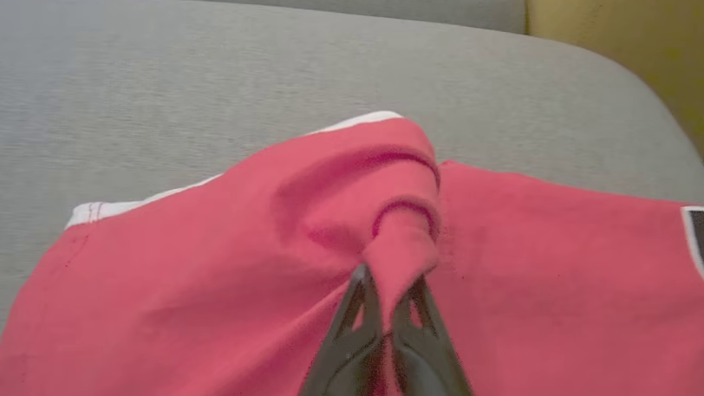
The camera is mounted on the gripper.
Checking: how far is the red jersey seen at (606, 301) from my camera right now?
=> roughly 18.9 centimeters
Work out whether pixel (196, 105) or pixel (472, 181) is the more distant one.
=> pixel (196, 105)
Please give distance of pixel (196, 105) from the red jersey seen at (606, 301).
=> roughly 25.6 centimeters
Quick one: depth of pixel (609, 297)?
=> roughly 18.9 centimeters
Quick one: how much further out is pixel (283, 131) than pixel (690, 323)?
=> roughly 8.6 centimeters
